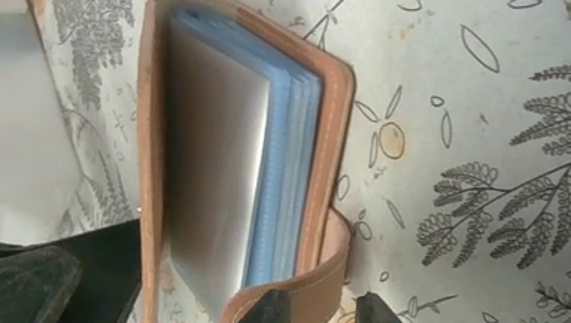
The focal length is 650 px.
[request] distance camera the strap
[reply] 164 mm
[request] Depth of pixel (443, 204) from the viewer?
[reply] 147 mm
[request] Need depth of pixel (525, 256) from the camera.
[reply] 129 mm
